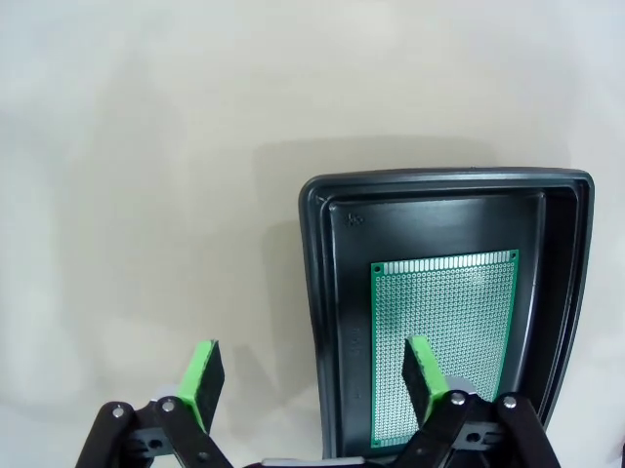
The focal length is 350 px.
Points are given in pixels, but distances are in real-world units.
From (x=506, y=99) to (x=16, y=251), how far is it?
284mm

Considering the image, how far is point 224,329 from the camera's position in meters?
0.168

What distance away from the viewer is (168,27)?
0.134 meters

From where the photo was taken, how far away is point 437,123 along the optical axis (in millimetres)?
148

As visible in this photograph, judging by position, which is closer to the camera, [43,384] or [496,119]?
[496,119]

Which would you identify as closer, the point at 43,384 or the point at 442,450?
the point at 442,450

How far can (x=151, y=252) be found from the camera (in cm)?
15.9

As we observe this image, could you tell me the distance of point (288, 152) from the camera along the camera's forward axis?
15.0 cm

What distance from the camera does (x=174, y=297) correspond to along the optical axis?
164mm

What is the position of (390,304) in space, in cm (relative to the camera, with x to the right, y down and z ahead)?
(3.8, 3.2, 16.6)

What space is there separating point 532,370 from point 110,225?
24.6 centimetres

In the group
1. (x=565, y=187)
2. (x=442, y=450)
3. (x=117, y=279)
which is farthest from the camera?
(x=117, y=279)

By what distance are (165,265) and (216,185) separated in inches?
1.86

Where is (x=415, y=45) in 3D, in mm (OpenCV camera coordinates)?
(47, -88, 139)

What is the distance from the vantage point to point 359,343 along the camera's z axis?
17.1 centimetres

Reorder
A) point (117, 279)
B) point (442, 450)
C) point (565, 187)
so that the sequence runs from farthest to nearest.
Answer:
1. point (117, 279)
2. point (565, 187)
3. point (442, 450)

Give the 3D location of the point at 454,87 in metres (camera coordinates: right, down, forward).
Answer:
(0.066, -0.070, 0.144)

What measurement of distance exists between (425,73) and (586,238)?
11.1 centimetres

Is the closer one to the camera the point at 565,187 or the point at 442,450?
the point at 442,450

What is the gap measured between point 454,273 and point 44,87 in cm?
23.8

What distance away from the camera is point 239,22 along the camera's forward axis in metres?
0.135

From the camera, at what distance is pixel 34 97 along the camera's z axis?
13.7cm

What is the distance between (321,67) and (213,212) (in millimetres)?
81
